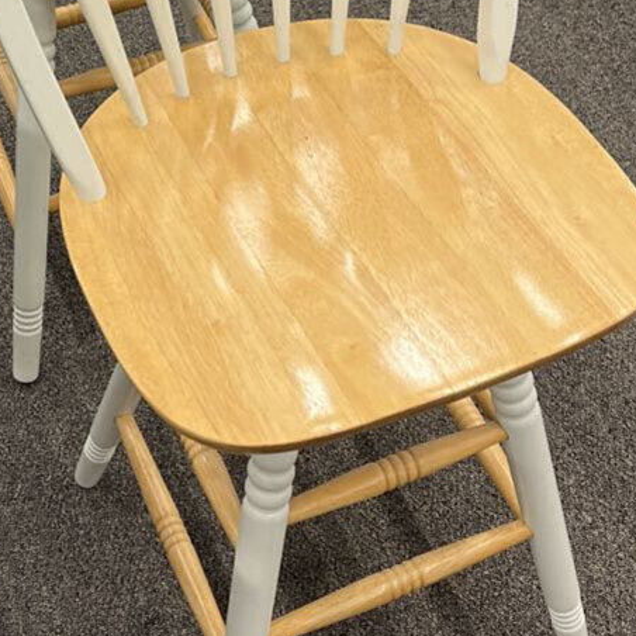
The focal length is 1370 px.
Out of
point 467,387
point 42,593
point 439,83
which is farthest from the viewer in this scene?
point 42,593

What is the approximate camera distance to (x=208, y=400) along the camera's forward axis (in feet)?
3.19

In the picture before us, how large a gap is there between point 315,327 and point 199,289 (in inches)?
3.7

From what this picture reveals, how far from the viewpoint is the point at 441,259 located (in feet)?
3.48

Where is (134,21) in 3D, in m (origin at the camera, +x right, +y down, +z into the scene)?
(-0.27, -0.44, 2.00)

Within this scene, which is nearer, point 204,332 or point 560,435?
point 204,332

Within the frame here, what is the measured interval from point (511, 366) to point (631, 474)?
61 centimetres

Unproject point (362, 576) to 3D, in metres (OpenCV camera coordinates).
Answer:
(0.05, 0.27, 1.49)

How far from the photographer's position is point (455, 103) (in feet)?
3.80

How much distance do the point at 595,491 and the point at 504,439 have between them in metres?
0.37

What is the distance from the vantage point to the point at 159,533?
133 centimetres

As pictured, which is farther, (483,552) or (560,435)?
(560,435)

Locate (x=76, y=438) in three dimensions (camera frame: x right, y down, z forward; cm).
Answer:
(-27, 14, 157)

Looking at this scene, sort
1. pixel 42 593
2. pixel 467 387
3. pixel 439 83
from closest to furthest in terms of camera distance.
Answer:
1. pixel 467 387
2. pixel 439 83
3. pixel 42 593

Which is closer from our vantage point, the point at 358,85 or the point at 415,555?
the point at 358,85

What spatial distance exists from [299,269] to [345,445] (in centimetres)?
57

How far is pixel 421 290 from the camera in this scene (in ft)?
3.42

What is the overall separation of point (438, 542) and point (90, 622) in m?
0.38

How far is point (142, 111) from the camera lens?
1126 mm

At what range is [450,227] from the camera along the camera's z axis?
42.6 inches

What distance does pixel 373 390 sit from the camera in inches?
38.7

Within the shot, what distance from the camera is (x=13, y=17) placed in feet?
3.11

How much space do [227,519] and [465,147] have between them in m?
0.38
